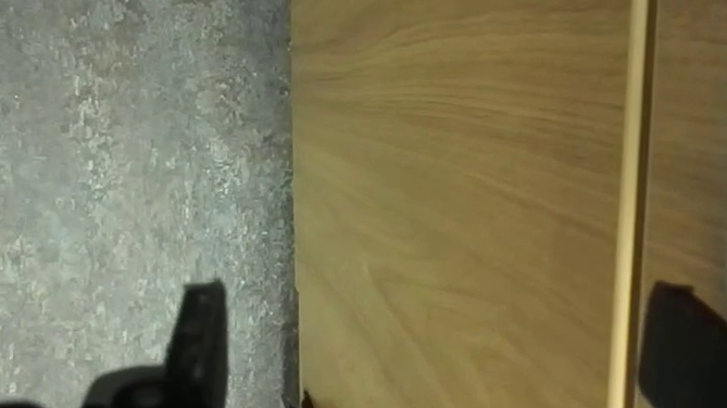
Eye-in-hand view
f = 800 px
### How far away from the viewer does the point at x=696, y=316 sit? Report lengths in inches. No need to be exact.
6 in.

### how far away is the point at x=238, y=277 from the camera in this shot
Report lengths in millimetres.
Close to 887 mm.

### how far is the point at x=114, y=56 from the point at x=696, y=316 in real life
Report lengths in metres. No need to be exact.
About 0.76 m.

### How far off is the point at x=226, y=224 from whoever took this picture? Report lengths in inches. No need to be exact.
About 34 in.

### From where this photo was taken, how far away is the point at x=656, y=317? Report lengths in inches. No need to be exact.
I'd say 6 in.

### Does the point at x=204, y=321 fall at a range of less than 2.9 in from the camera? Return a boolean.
false

